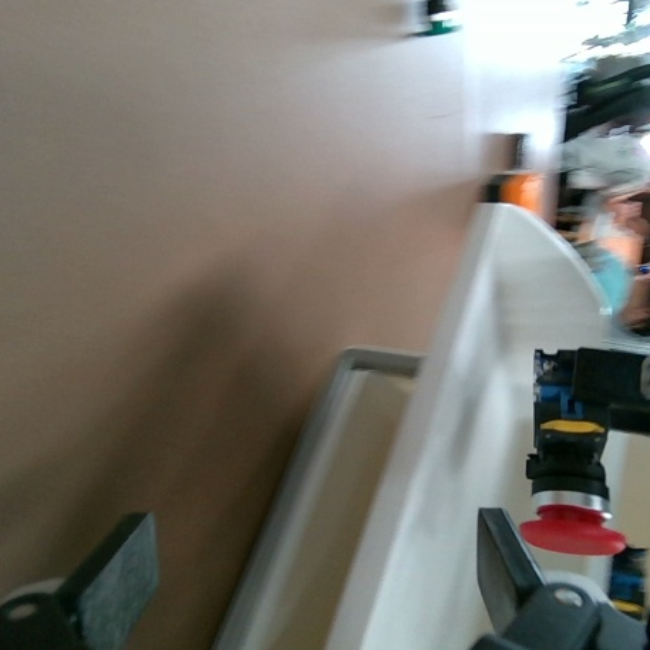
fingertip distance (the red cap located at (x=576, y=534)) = 0.16 m
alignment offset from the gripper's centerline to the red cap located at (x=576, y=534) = right by 0.12 m and down by 0.05 m
